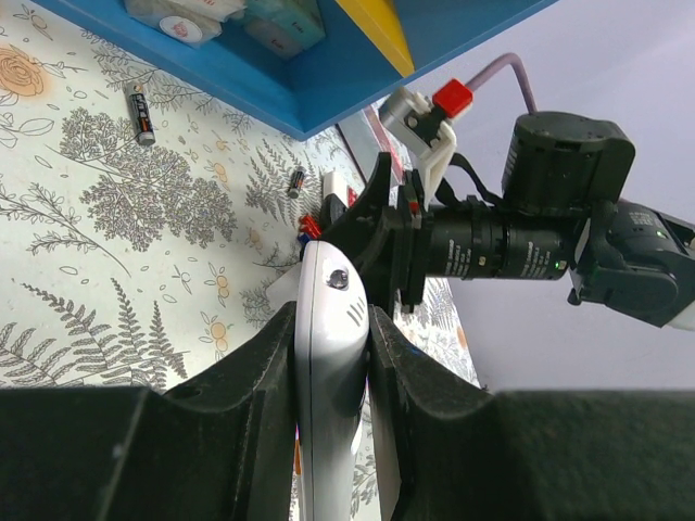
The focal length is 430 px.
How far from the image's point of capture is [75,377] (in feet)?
0.658

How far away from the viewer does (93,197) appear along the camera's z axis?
9.35 inches

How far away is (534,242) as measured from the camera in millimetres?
298

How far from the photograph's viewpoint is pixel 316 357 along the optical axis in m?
0.102

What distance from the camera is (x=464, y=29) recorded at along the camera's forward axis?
14.69 inches

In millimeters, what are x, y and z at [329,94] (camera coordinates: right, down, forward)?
(-10, -177, 443)

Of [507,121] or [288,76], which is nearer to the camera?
[288,76]

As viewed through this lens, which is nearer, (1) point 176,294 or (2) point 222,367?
(2) point 222,367

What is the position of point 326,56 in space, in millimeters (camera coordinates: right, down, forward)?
(-13, -218, 445)

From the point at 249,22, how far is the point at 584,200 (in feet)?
1.096

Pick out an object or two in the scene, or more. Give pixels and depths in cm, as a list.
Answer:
- remote control (331,359): 10.4 cm

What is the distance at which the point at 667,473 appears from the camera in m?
0.030

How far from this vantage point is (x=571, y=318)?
2.405ft

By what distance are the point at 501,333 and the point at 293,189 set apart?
0.553 meters

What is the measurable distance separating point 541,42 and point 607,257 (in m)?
0.656

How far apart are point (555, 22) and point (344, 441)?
882 millimetres

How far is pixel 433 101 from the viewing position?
26.0 cm

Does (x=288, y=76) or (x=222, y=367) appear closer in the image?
(x=222, y=367)
